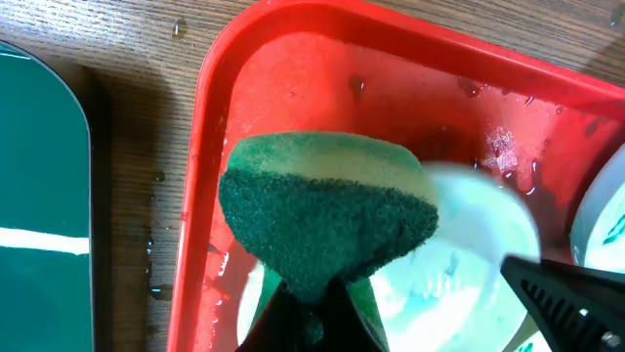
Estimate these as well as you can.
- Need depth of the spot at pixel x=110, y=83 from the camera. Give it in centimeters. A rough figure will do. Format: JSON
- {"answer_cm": 13}
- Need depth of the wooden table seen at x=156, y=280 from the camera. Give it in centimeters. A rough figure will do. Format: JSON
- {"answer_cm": 17}
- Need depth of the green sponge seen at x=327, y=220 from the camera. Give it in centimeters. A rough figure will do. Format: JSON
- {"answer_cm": 7}
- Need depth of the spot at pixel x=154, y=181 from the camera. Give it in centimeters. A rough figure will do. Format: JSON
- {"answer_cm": 15}
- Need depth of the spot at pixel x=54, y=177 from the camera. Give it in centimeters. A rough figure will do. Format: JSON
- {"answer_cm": 14}
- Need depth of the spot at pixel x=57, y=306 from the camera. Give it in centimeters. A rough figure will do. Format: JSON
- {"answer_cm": 16}
